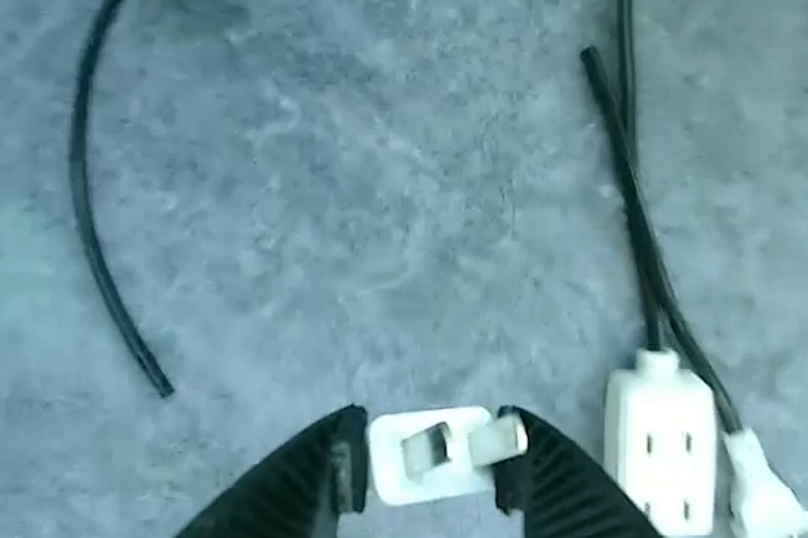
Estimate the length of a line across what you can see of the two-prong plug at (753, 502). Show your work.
Real span ≈ 2.0 cm
Endpoints: (732, 517), (784, 482)
Span in the image = √((784 − 732)² + (517 − 482)²) = 63 px
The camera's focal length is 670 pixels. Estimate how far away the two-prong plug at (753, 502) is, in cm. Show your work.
Distance from the camera = focal length × real span ÷ span in the image = 670 × 2.0 ÷ 63 = 21.3 cm
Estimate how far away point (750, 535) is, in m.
0.221
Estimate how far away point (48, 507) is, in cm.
21.4
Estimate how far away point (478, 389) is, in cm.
21.3
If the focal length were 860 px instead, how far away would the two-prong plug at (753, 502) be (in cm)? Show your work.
Distance from the camera = focal length × real span ÷ span in the image = 860 × 2.0 ÷ 63 = 27.3 cm
